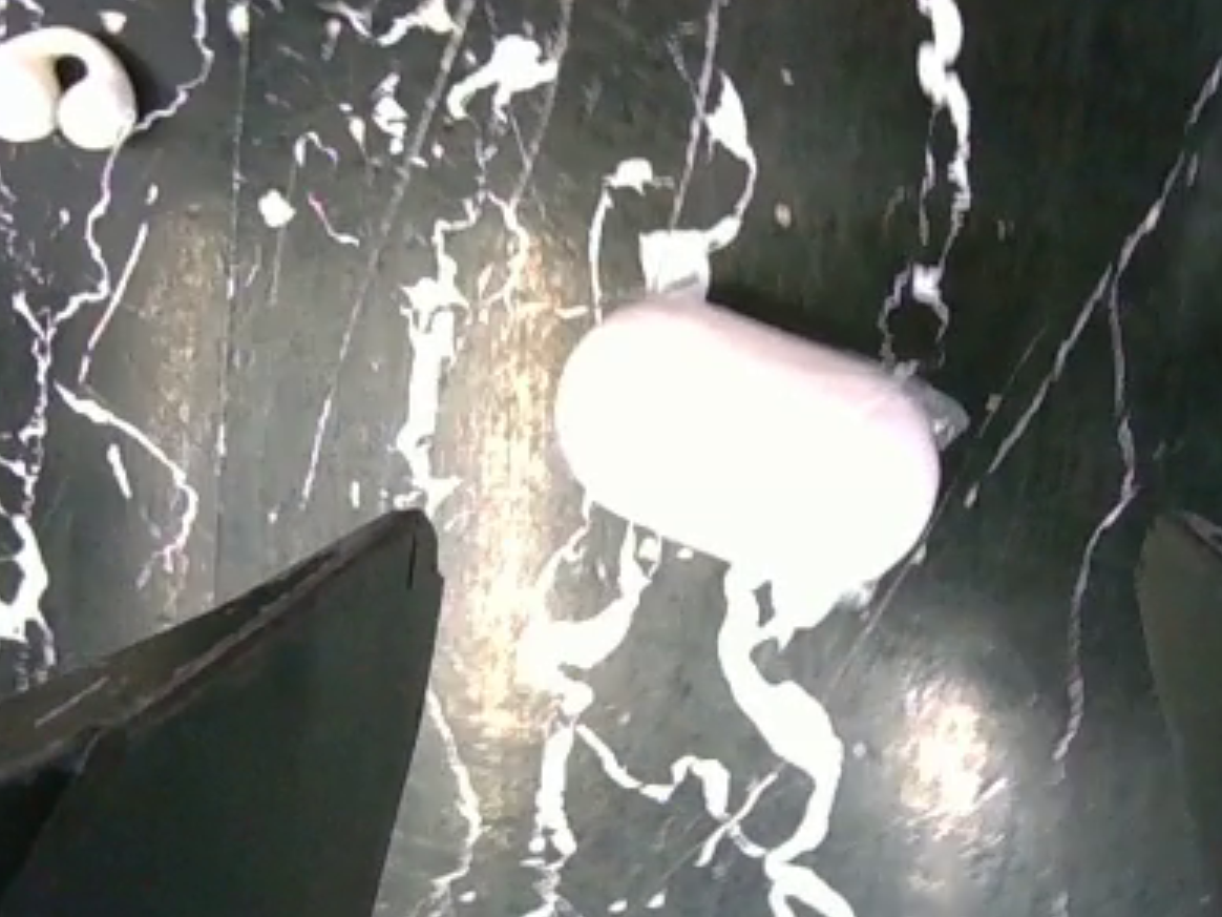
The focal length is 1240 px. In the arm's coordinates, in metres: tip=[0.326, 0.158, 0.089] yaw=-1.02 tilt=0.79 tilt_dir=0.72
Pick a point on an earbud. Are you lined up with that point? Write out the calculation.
Earbud: at (14, 86)
Spot straight below the gripper: (841, 461)
Error right in the picture: about -0.159 m
Error up in the picture: about 0.068 m
Picture right, in the arm's axes = (cos(yaw), sin(yaw)) = (cos(-1.02), sin(-1.02)) = (0.523, -0.852)
Picture up, in the arm's axes = (-sin(yaw), cos(yaw)) = (0.852, 0.523)
Move = error right * picture right + error up * picture up = -0.159 * (0.523, -0.852) + 0.068 * (0.852, 0.523) = (-0.025, 0.171) m
New position = tip + move = (0.326, 0.158) + (-0.025, 0.171) = (0.301, 0.329) m
Length of the move = sqrt((-0.025)^2 + 0.171^2) = 0.173 m
Lined up (within 0.02 m)? 0.173 >= 0.02, so no
